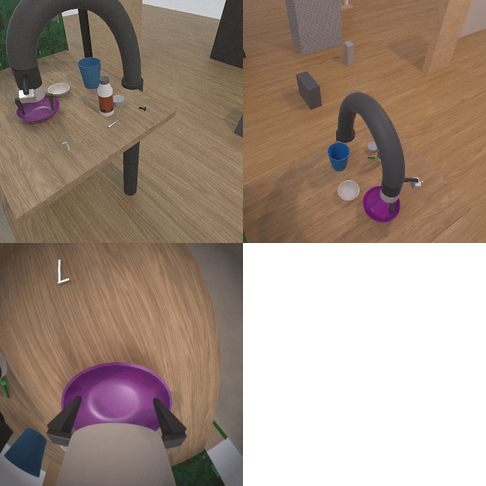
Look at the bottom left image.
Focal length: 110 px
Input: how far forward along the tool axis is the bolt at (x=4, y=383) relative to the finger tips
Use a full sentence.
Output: The forward offset of the bolt at (x=4, y=383) from the gripper's fingertips along the gripper's pointing direction is 8 millimeters.
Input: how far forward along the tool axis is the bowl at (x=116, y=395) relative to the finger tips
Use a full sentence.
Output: The forward offset of the bowl at (x=116, y=395) from the gripper's fingertips along the gripper's pointing direction is 23 millimeters.
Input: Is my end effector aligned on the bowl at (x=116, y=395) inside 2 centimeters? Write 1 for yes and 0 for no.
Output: 1
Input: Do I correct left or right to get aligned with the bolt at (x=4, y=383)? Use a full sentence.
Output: To bring the tool in line with the bolt at (x=4, y=383), nudge it left.
